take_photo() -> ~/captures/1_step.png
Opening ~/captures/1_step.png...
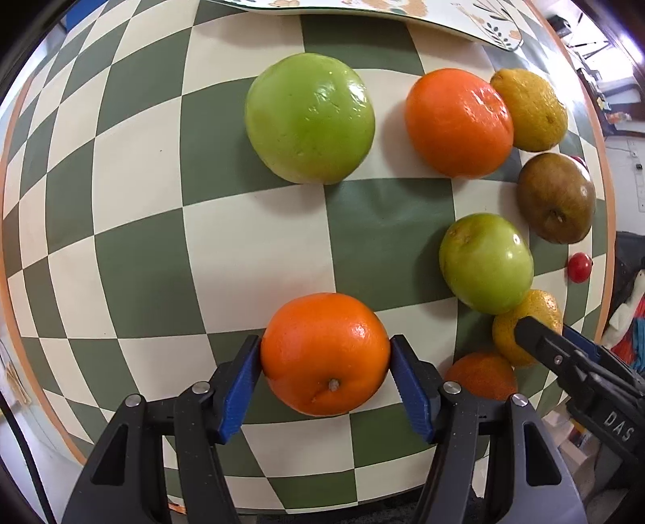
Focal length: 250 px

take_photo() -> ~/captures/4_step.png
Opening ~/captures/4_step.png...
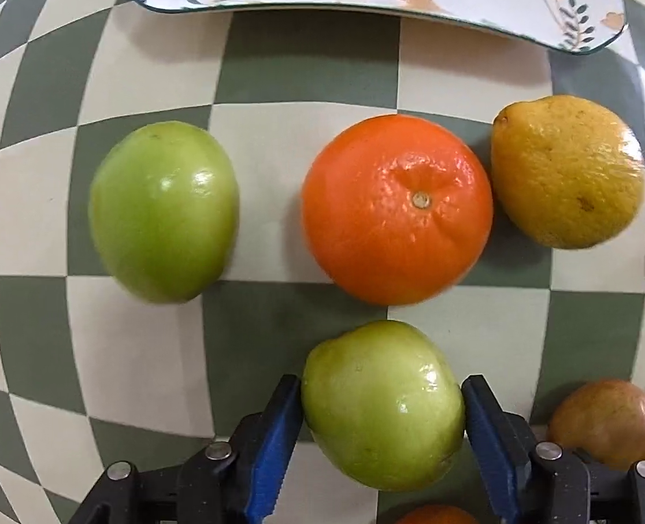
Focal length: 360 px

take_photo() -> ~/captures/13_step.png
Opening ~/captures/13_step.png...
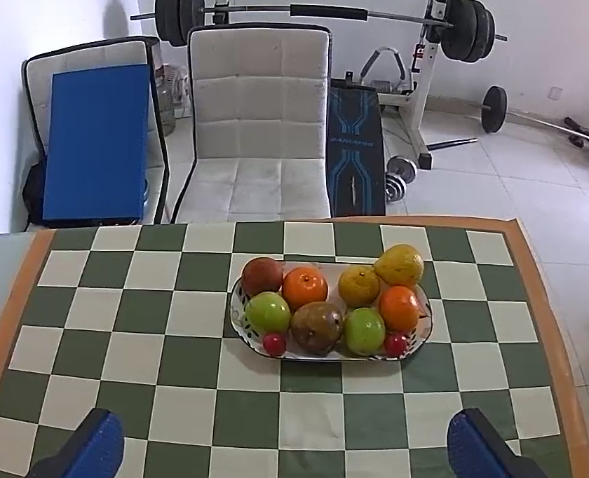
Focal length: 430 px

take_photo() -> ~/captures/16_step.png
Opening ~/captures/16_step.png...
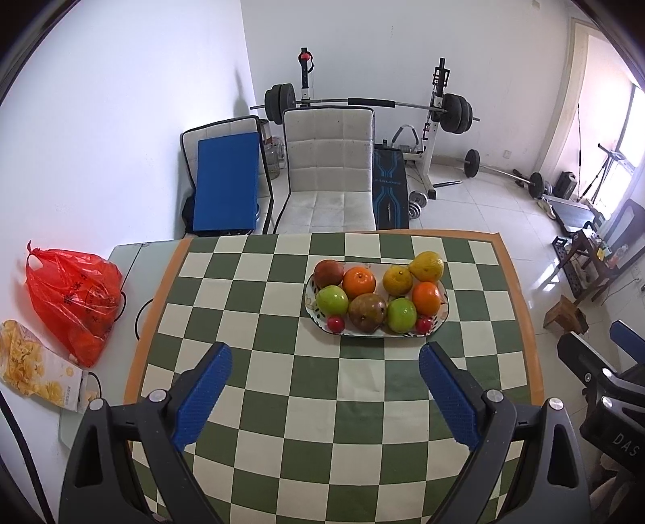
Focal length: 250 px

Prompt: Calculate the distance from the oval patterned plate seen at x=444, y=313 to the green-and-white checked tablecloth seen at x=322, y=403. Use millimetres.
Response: 271 mm.

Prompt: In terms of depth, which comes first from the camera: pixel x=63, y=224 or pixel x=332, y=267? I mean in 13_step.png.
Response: Pixel x=332, y=267.

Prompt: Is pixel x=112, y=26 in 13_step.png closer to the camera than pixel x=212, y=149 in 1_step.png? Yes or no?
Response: No.

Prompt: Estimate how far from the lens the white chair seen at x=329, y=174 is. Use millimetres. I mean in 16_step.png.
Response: 1092 mm.

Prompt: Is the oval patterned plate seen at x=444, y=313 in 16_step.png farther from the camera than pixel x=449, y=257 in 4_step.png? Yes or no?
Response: Yes.

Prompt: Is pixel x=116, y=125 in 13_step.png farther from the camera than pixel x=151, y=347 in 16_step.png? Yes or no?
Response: Yes.

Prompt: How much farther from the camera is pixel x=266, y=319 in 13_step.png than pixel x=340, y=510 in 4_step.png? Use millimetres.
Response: 373 mm.

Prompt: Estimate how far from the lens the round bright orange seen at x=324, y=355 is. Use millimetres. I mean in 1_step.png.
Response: 88 mm.

